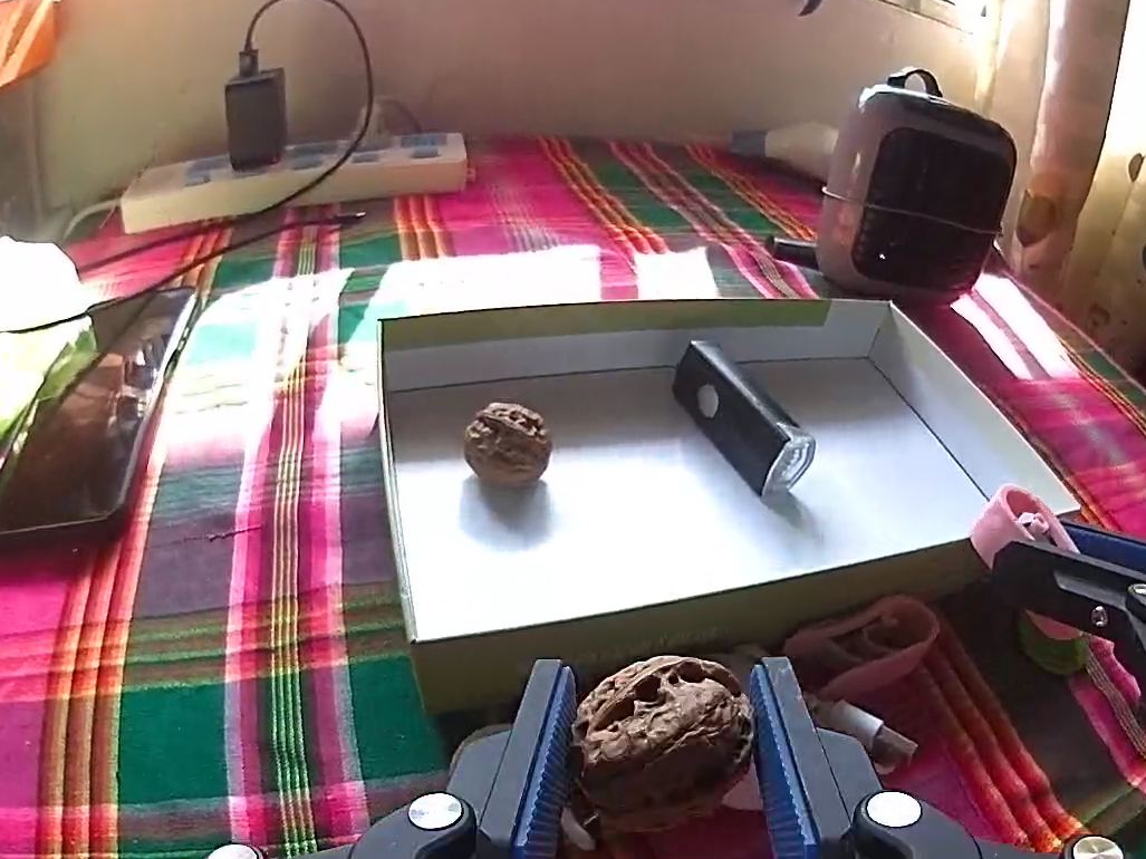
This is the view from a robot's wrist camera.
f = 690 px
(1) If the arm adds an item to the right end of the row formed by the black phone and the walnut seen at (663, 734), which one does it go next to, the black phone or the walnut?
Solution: The walnut
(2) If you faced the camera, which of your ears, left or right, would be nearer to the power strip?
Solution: Right
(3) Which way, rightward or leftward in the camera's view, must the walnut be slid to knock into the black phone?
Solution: Leftward
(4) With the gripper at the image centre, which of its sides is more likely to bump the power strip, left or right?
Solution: Left
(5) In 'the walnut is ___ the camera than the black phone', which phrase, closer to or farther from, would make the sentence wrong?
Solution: Farther from
